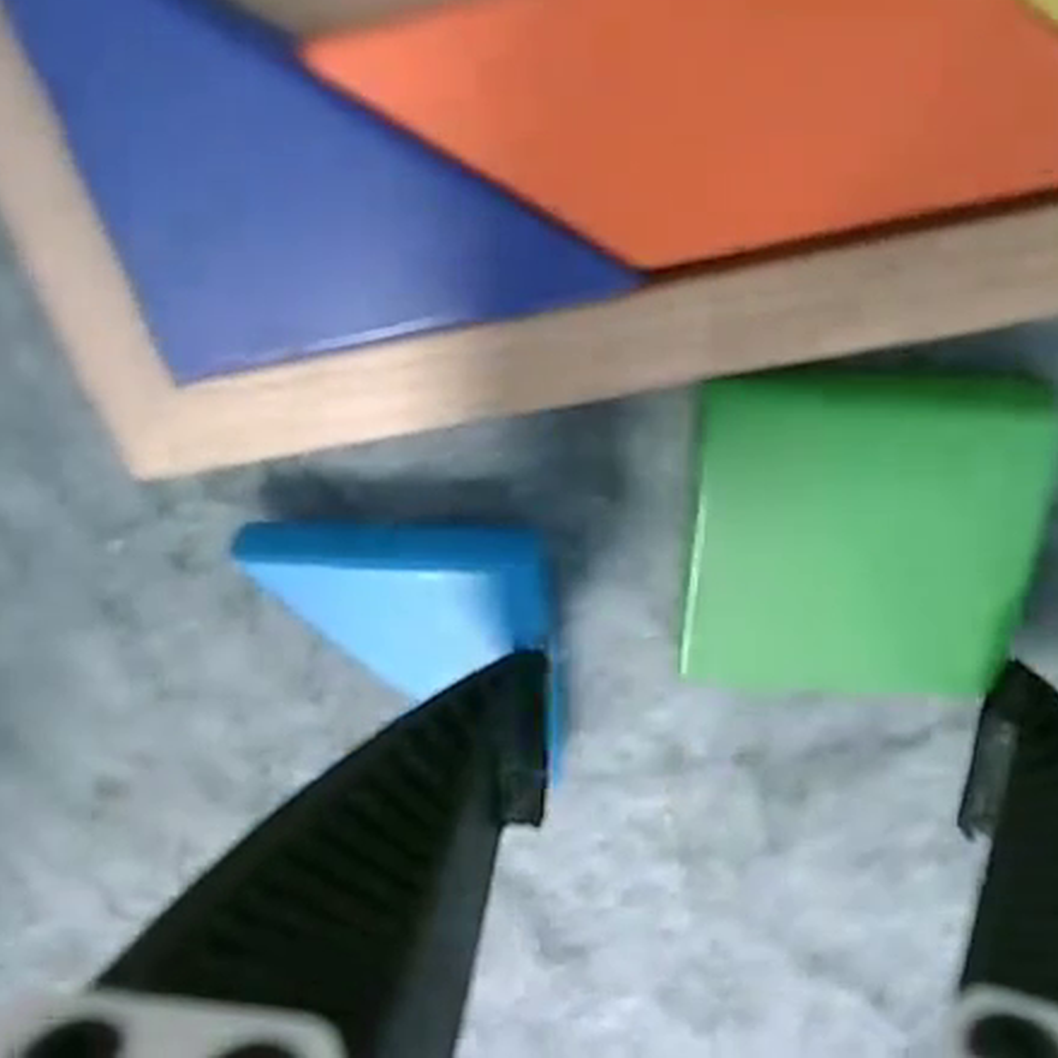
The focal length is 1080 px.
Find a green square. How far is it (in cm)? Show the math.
Position in the image: (871, 506)
Endpoints: (695, 527), (1039, 540)
Size in pixels = sqrt((1039 - 695)^2 + (540 - 527)^2) = 344 px
Physical size: about 3.5 cm
Depth = focal length * physical size / size in pixels = 1080 * 3.5 / 344 = 11.0 cm
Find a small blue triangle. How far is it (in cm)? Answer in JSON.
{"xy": [429, 602], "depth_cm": 12.1}
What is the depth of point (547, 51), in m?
0.092
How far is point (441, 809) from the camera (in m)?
0.097
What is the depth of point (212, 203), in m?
0.101
